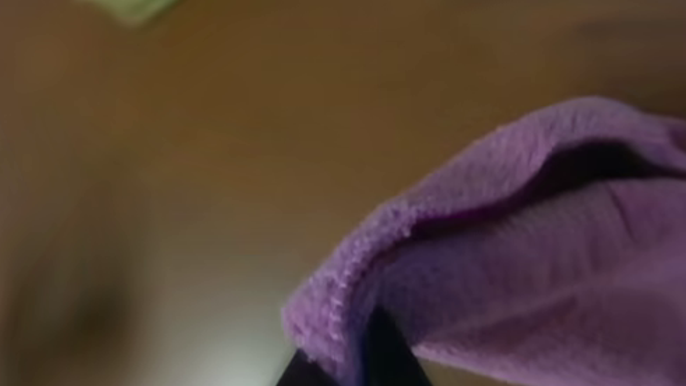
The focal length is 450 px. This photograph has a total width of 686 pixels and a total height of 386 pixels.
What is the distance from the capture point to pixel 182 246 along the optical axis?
375 mm

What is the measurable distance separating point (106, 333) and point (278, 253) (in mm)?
158

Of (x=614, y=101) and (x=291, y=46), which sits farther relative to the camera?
(x=291, y=46)

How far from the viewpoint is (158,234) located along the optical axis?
383 mm

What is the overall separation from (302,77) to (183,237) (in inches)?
6.58

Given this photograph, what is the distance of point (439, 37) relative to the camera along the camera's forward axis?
369 millimetres

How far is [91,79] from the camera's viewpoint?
0.44m

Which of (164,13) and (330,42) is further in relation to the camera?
(164,13)

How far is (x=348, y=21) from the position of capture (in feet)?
1.28

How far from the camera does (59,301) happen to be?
38.9cm

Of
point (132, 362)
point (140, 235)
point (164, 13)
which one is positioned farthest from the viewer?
point (164, 13)

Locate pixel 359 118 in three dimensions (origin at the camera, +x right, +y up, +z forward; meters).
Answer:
(0.014, 0.061, 0.368)

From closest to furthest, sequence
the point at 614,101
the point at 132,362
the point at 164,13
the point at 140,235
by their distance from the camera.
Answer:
the point at 614,101 < the point at 132,362 < the point at 140,235 < the point at 164,13

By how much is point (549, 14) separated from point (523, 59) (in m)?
0.04

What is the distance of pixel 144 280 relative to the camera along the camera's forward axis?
1.233ft

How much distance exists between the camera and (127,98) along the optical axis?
0.42 metres

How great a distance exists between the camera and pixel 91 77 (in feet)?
1.44

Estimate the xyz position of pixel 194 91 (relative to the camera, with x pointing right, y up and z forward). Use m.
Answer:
(-0.134, 0.092, 0.409)

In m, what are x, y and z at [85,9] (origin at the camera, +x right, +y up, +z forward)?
(-0.268, 0.191, 0.463)

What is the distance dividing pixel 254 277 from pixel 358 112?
0.15 meters

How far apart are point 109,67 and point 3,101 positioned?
0.406 ft

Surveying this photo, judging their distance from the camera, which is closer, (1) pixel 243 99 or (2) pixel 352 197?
(2) pixel 352 197

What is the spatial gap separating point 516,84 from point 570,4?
8.1 centimetres
